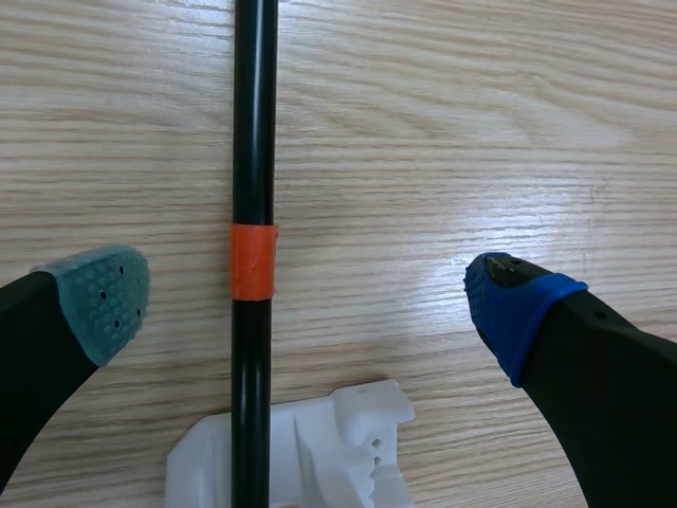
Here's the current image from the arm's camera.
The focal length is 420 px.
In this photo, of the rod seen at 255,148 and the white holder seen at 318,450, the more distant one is the white holder.
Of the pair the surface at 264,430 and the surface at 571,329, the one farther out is the surface at 264,430.
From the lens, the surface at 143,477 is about 150 mm away.
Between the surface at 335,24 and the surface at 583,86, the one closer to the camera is the surface at 335,24.
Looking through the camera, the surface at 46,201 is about 125 mm away.
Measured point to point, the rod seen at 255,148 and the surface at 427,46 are 79 mm apart.
